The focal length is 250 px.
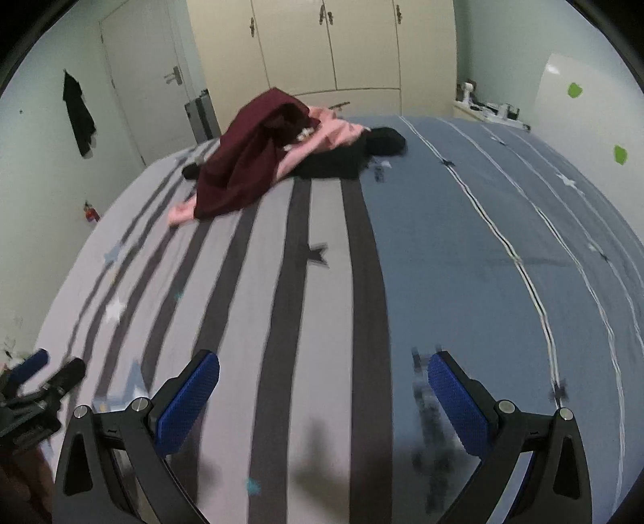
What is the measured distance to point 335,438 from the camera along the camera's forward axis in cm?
21.7

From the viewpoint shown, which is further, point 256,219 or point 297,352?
point 256,219

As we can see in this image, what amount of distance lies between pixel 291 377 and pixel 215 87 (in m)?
1.717

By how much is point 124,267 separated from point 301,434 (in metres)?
0.526

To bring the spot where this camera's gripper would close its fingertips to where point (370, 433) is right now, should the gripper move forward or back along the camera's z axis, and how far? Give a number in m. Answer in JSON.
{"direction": "forward", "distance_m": 0.087}

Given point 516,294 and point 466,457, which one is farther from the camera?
point 516,294

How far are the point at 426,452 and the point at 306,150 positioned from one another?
1.962 ft

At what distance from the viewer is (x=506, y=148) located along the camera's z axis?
23.61 inches

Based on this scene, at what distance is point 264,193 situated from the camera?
1.714 ft

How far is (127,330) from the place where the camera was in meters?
0.331

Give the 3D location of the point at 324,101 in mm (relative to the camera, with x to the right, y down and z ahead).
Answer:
(22, -1124, 1289)

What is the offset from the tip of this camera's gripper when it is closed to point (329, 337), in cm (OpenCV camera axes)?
(0.8, 3.4, 16.2)

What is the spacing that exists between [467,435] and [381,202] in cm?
43.6

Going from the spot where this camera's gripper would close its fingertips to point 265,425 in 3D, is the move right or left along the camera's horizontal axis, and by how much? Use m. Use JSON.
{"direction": "left", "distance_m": 0.062}

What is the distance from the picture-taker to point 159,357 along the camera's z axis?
0.967ft

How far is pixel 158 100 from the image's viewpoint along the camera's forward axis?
1.483m

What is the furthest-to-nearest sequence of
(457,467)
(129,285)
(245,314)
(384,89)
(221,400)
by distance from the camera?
(384,89) > (129,285) > (245,314) > (221,400) > (457,467)

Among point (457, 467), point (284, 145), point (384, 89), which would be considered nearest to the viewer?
point (457, 467)

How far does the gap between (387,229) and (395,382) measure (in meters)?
0.251

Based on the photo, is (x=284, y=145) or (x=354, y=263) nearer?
(x=354, y=263)

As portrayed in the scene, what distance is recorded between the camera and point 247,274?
1.231 ft

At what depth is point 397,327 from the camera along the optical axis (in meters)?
0.287

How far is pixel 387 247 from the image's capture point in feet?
1.226

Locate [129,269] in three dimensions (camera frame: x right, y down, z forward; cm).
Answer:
(-43.5, -2.1, 43.8)

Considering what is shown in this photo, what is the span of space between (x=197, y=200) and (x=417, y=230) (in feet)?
1.518

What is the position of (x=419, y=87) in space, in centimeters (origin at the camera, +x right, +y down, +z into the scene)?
(64.3, -124.8, 117.0)

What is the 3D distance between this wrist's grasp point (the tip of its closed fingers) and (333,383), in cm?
14.9
